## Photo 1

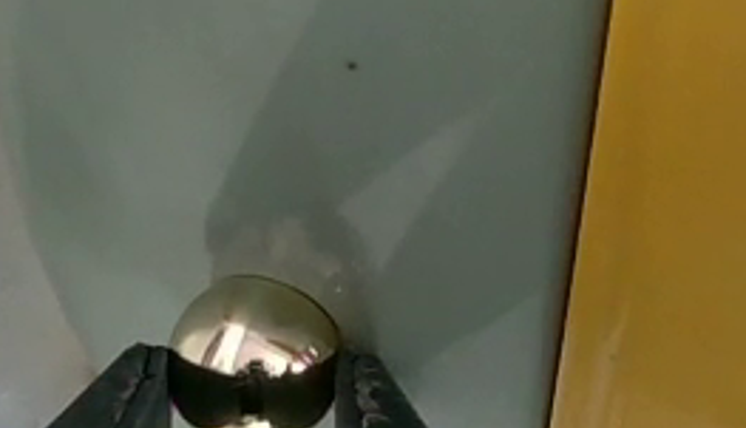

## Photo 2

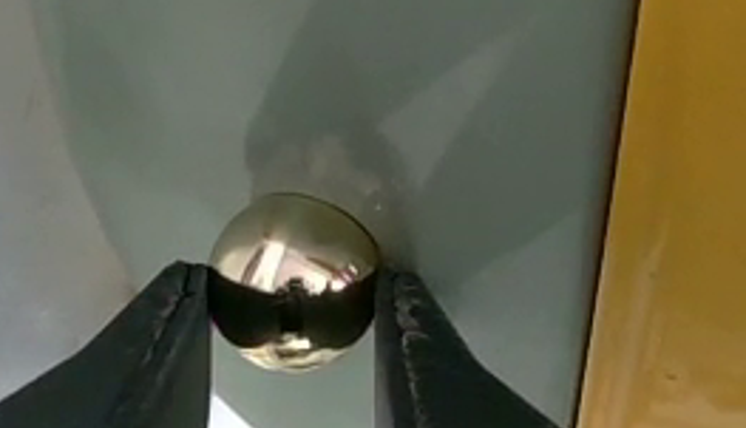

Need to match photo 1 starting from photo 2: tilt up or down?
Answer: up
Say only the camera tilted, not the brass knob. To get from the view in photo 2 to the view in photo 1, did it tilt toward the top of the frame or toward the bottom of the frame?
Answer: toward the top of the frame
